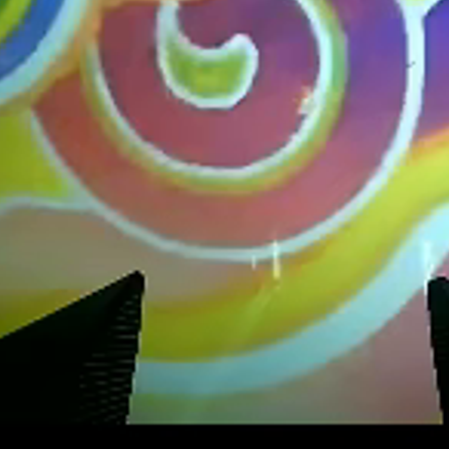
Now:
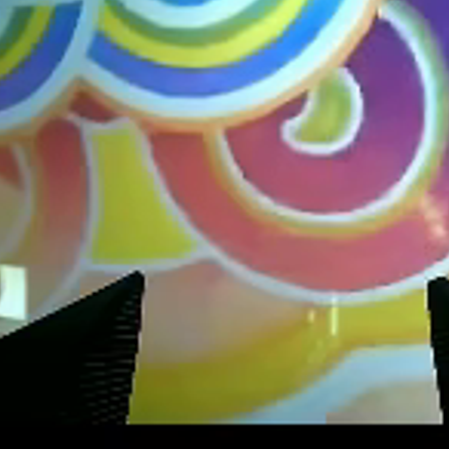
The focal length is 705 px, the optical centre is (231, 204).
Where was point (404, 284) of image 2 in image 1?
[326, 223]
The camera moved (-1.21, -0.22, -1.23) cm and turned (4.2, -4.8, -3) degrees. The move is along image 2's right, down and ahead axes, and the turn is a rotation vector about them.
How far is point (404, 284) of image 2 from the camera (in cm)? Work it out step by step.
Same point in image 1: (326, 223)
Lens distortion: small
Without the rotation = (326, 223) rotated by (-4.2, 4.8, 3) degrees = (385, 282)
Disparity in x = 385 − 404 = -19 px
Pixels from centre = 385 − 231 = 154 px
Depth = (focal length × move right − pixels from centre × move ahead) ÷ disparity = (705 × (-1.21) − 154 × (-1.23)) ÷ (-19) = (-853.05 − (-189.42)) ÷ (-19) = -663.63 ÷ (-19) = 34.9 cm
